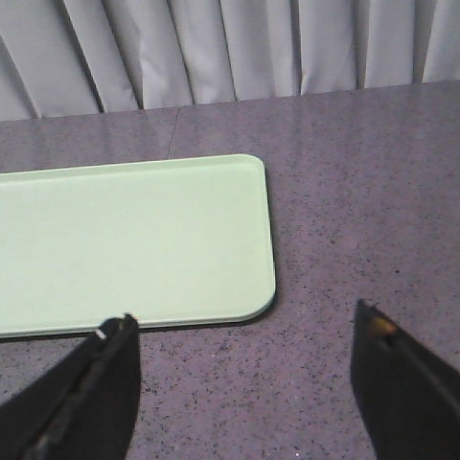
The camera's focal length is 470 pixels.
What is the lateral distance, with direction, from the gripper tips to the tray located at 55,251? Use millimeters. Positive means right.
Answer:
-185
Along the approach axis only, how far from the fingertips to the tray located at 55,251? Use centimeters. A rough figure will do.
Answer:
34
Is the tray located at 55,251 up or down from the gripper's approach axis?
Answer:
down
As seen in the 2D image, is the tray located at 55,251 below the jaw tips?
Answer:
no
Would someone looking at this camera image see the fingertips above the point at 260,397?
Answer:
yes
